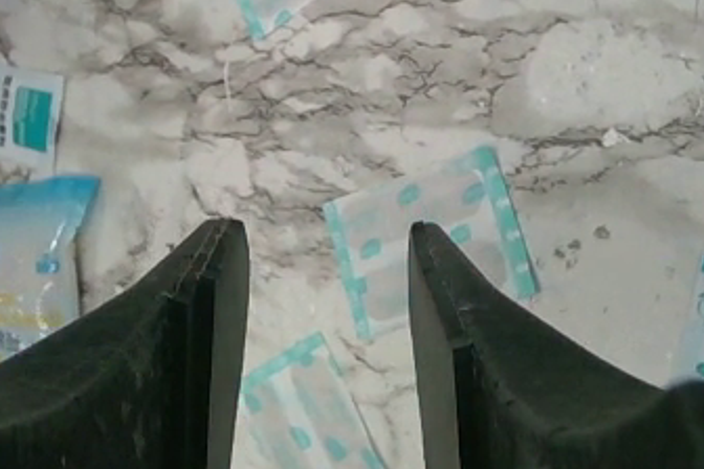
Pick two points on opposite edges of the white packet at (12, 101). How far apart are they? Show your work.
Actual span: about 5.4 cm
Edge pixels: (2, 155), (19, 71)
Span in pixels = sqrt((19 - 2)^2 + (155 - 71)^2) = 86 px
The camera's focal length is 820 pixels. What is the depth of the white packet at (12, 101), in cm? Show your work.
Distance = focal length * actual span / span in pixels = 820 * 5.4 / 86 = 51.5 cm
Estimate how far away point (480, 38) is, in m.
0.351
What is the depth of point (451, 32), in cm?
35.8
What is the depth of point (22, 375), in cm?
7.8
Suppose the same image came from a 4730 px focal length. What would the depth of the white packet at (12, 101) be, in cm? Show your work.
Distance = focal length * actual span / span in pixels = 4730 * 5.4 / 86 = 297.0 cm
